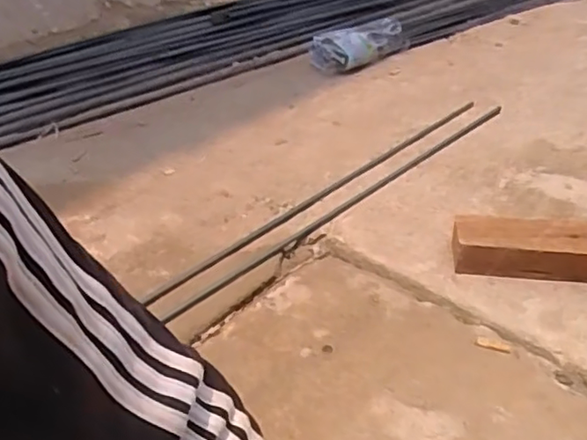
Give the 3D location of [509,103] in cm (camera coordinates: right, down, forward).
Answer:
(46.9, -25.2, 129.7)

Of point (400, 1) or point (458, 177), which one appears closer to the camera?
point (458, 177)

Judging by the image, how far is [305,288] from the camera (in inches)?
32.73

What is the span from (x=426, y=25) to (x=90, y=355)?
1631mm

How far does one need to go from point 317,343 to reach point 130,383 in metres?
0.502

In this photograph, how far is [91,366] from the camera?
9.36 inches

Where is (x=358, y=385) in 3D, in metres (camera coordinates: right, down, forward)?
(0.075, 0.192, 0.692)

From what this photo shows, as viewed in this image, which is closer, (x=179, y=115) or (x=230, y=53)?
(x=179, y=115)

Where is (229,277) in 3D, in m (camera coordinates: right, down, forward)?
(-0.087, 0.079, 0.829)

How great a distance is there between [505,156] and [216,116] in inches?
22.41

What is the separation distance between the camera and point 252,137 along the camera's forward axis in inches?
46.27

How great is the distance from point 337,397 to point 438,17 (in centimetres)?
137.6

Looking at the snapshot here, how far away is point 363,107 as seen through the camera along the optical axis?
1.301 m

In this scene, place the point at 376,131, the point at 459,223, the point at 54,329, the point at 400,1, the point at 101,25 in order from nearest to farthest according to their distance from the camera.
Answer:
the point at 54,329, the point at 459,223, the point at 376,131, the point at 101,25, the point at 400,1

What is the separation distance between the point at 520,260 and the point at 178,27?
3.903 feet

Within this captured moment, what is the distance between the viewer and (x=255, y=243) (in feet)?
2.906

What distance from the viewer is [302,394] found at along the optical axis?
0.683 metres

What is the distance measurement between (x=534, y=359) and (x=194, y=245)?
48.5 cm

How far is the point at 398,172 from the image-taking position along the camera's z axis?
1.058 meters

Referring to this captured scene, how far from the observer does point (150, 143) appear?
116.4 cm

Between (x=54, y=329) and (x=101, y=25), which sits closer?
(x=54, y=329)

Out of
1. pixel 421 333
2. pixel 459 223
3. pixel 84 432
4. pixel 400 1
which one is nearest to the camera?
pixel 84 432

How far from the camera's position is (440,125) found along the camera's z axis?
3.897 feet
